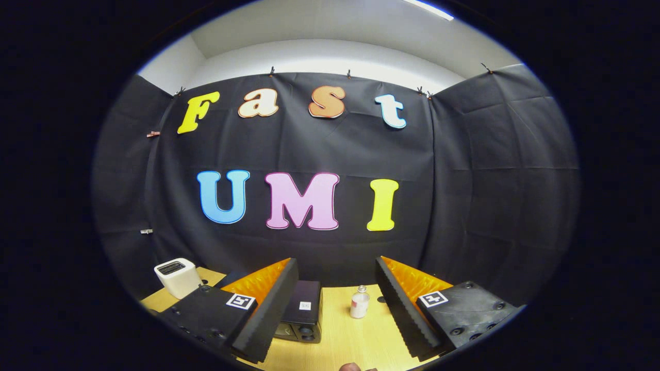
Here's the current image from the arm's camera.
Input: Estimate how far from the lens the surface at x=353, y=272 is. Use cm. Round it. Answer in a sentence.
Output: As far as I can tell, the surface at x=353, y=272 is 85 centimeters from the camera.
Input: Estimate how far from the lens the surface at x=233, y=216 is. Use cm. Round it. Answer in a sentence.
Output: As far as I can tell, the surface at x=233, y=216 is 77 centimeters from the camera.
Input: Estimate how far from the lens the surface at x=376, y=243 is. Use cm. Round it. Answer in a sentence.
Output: As far as I can tell, the surface at x=376, y=243 is 87 centimeters from the camera.
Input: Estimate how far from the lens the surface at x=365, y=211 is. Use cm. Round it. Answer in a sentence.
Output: As far as I can tell, the surface at x=365, y=211 is 86 centimeters from the camera.
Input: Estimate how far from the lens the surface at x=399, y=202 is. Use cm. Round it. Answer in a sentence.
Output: As far as I can tell, the surface at x=399, y=202 is 89 centimeters from the camera.
